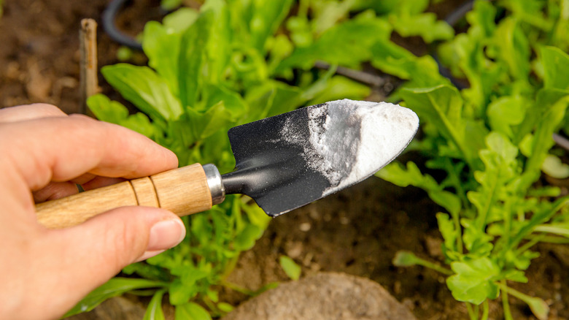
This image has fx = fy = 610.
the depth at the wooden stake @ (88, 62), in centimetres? 37.2 cm
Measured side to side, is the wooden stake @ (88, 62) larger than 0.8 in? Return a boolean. False
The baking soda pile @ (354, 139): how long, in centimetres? 6.4 cm
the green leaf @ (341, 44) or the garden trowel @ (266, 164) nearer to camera The garden trowel
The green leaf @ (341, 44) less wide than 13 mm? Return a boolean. False
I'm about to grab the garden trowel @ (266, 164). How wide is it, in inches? 1.8 in
